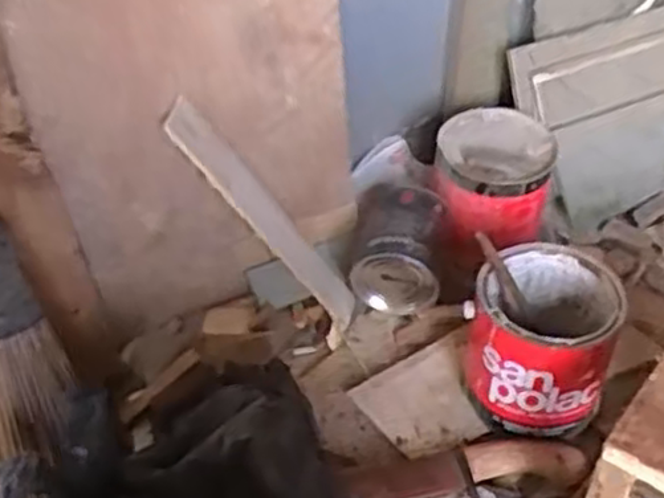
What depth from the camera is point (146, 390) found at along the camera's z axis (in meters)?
1.035

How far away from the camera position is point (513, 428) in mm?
962

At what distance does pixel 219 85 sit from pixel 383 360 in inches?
15.15

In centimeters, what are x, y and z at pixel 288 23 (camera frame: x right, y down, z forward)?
(-5.0, -26.0, 100.8)

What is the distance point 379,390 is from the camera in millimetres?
1032

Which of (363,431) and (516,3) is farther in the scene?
(516,3)

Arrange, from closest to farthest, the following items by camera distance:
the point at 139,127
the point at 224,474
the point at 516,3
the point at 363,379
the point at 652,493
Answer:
1. the point at 652,493
2. the point at 224,474
3. the point at 139,127
4. the point at 363,379
5. the point at 516,3

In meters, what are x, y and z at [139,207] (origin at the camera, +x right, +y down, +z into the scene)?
(-0.223, -0.049, 1.011)

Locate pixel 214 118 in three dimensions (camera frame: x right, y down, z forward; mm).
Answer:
(-138, -153, 1020)

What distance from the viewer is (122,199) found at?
0.997 metres

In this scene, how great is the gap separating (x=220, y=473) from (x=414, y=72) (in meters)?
0.662

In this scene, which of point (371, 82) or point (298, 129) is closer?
point (298, 129)

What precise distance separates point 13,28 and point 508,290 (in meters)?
0.589

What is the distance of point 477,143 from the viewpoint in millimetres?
1148

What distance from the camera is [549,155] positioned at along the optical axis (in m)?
1.128

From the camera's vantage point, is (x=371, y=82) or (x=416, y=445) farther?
(x=371, y=82)

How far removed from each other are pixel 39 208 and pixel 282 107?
0.310 metres

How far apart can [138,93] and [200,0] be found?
12.0cm

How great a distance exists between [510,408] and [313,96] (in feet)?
1.424

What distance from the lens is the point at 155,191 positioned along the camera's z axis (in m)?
1.003

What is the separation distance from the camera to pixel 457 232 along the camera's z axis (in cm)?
114.8

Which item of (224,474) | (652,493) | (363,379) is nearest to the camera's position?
(652,493)

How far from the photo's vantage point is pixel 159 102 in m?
0.948
